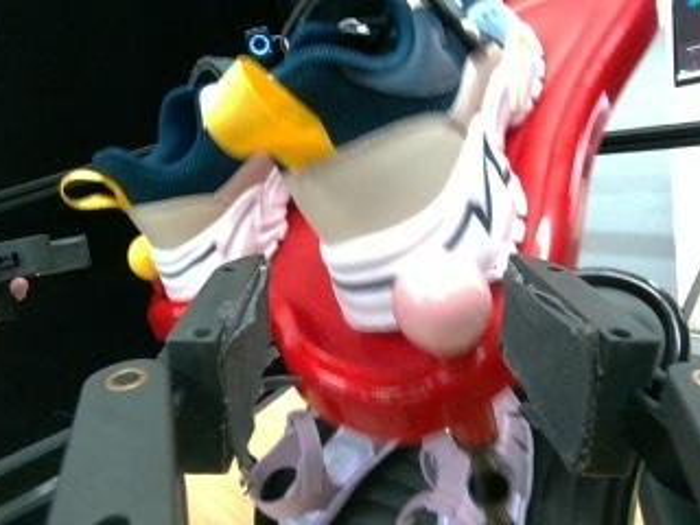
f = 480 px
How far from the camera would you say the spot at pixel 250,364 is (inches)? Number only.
3.5

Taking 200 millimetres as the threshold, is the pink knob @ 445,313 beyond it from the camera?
No

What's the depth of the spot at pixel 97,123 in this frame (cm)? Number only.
114.0

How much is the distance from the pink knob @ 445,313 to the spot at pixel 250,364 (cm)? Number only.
6.9

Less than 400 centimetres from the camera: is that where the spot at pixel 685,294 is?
Yes

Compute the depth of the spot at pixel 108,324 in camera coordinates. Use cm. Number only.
127.3

